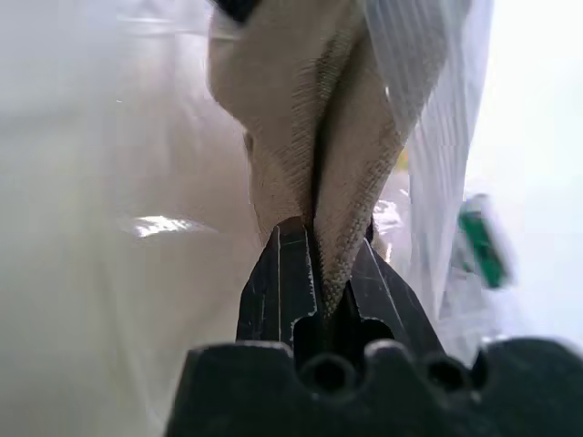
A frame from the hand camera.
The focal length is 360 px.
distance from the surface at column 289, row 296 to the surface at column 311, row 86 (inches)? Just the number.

2

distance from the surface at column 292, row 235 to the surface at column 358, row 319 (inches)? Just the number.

1

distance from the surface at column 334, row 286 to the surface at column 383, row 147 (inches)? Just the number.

1

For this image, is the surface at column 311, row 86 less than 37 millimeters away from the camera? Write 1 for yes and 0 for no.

0

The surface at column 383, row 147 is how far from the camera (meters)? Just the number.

0.07

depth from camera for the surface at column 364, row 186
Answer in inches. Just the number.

3

